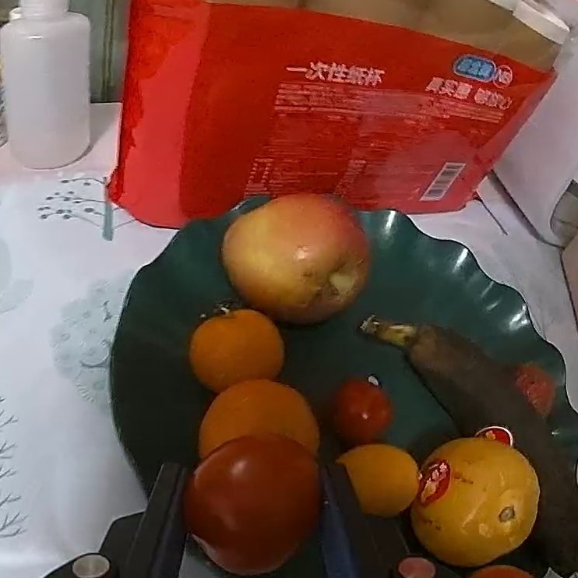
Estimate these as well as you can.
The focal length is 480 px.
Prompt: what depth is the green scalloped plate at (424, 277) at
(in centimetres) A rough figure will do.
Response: 28cm

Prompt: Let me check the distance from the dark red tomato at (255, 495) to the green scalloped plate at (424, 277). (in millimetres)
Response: 221mm

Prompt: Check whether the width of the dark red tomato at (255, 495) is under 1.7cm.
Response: no

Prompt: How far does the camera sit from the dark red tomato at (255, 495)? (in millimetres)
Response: 108mm

